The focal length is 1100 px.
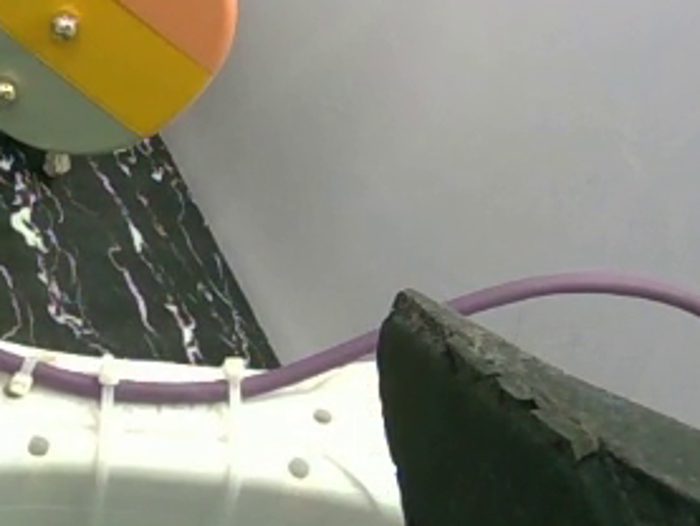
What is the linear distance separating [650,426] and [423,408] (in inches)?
1.39

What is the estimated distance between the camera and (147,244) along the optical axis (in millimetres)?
943

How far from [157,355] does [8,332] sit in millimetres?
147

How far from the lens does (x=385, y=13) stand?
972mm

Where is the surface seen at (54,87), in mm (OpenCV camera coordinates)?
(-224, -134, 807)

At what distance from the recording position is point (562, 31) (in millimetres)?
898

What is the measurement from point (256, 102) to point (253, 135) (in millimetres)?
31

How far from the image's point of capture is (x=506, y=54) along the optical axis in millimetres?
920

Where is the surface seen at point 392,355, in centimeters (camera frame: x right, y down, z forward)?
(0.5, 1.2, 14.7)

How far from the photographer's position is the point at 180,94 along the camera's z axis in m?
0.82

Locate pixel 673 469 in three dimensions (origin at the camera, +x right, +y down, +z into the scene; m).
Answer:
(0.024, 0.015, 0.092)

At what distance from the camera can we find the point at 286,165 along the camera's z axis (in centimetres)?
102.5

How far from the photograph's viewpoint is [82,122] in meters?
0.83

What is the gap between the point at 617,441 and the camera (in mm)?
99

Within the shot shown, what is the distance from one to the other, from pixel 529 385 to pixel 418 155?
855 millimetres

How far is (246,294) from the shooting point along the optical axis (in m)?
1.05

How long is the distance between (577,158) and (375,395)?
54.4 centimetres

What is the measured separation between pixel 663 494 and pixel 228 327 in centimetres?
89.0
